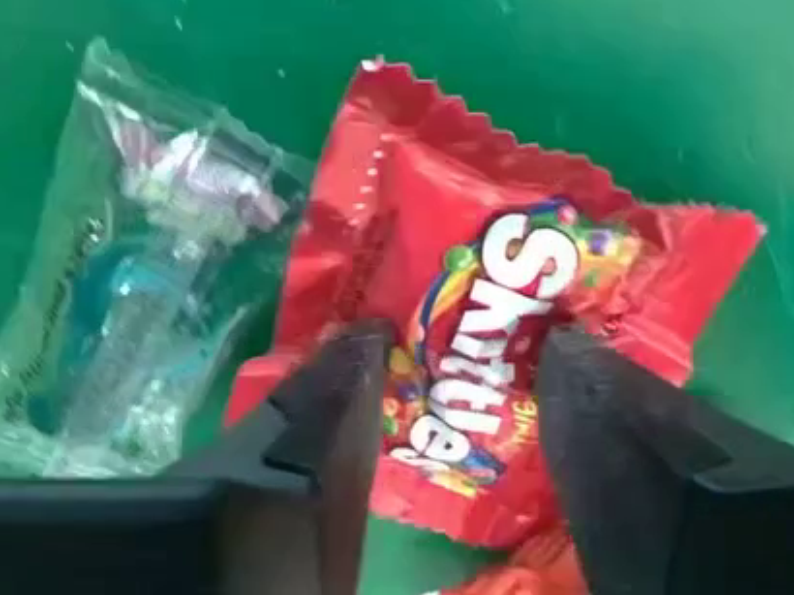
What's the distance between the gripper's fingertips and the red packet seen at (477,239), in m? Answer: 0.028 m
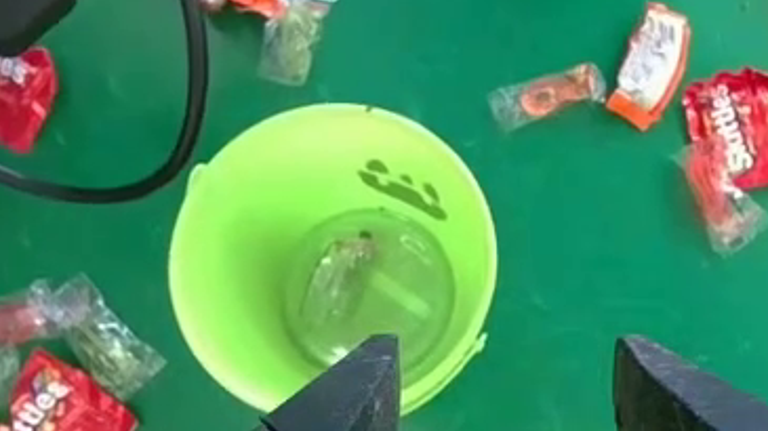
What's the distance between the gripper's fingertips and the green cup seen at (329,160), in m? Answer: 0.262 m
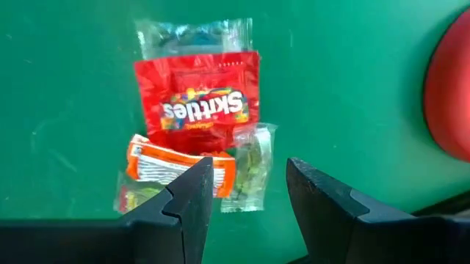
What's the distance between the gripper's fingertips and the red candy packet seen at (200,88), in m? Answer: 0.078 m
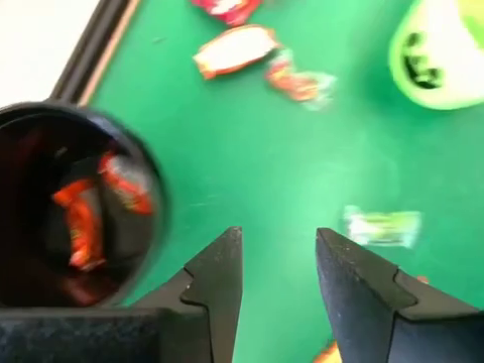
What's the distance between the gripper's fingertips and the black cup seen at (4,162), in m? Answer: 0.246 m
